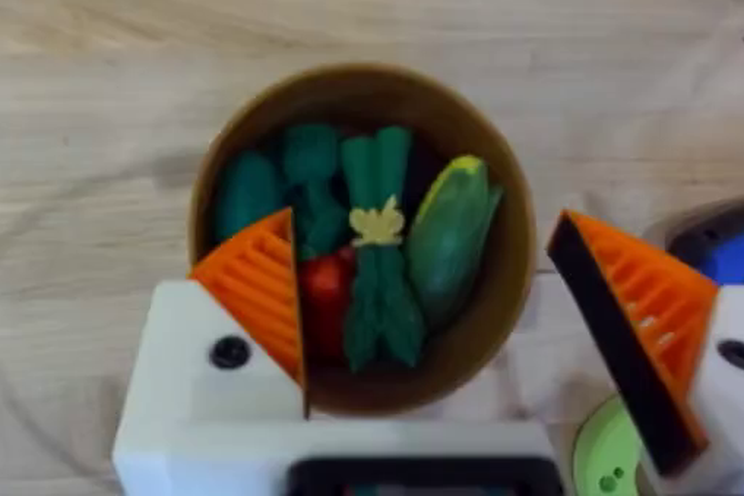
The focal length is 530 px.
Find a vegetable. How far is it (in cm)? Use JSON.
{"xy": [446, 237], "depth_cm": 21.8}
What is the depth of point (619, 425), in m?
0.303
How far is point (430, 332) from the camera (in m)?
0.241
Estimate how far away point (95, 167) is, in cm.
30.9
